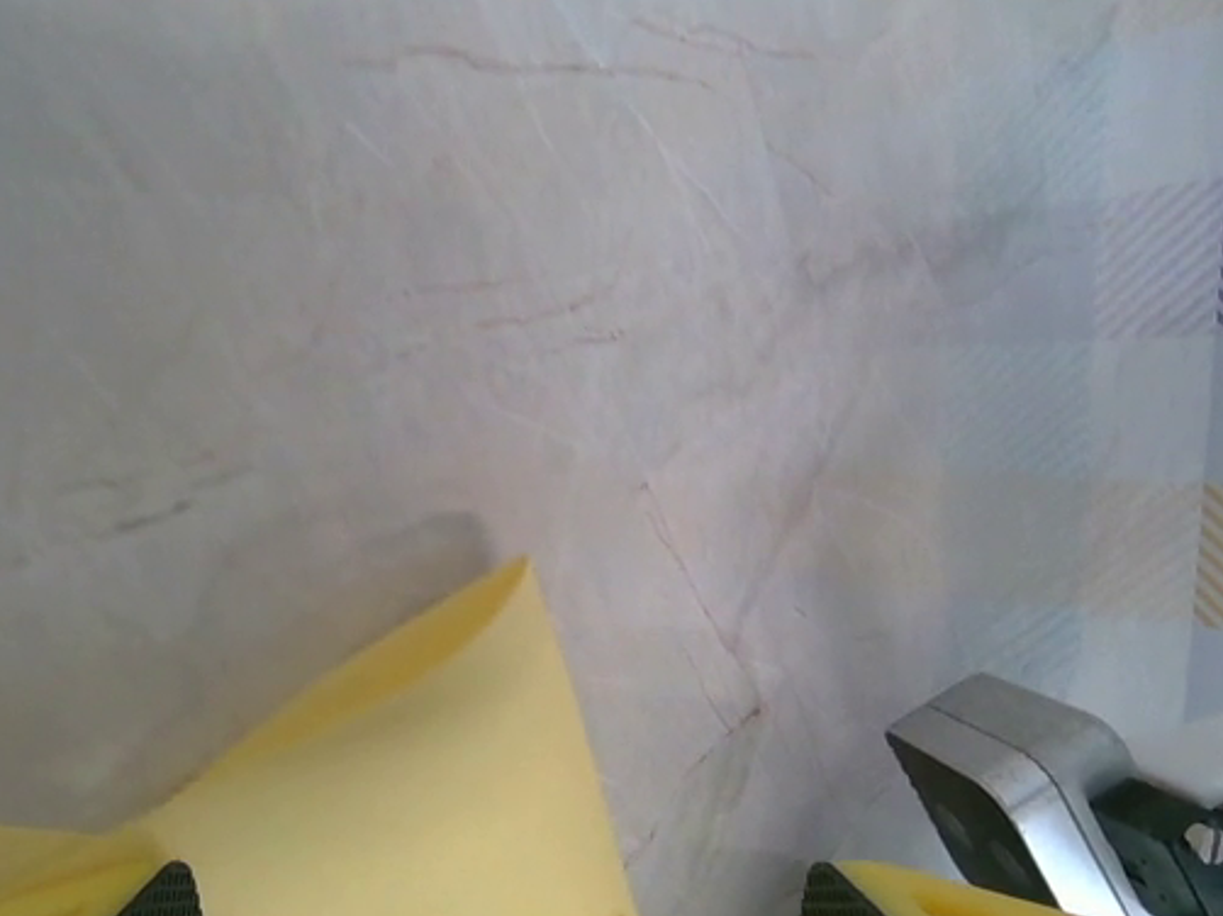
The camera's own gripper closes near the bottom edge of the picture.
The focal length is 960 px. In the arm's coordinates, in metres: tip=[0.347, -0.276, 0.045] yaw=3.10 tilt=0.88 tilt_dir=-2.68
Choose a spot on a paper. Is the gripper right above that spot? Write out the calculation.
Paper: pixel (429, 841)
Going straight down, the gripper lands at: (332, 845)
Gap right in the picture ≈ 0.015 m
Gap up in the picture ≈ -0.003 m
Picture right, in the arm's axes = (cos(yaw), sin(yaw)) = (cos(3.10), sin(3.10)) = (-0.999, 0.042)
Picture up, in the arm's axes = (-sin(yaw), cos(yaw)) = (-0.042, -0.999)
Move = gap right × picture right + gap up × picture up = 0.015 × (-0.999, 0.042) + (-0.003) × (-0.042, -0.999) = (-0.015, 0.004) m
New position = tip + move = (0.347, -0.276) + (-0.015, 0.004) = (0.332, -0.272) m
Distance to move = √((-0.015)² + 0.004²) = 0.016 m
Lined up (within 0.02 m)? 0.016 < 0.02, so yes
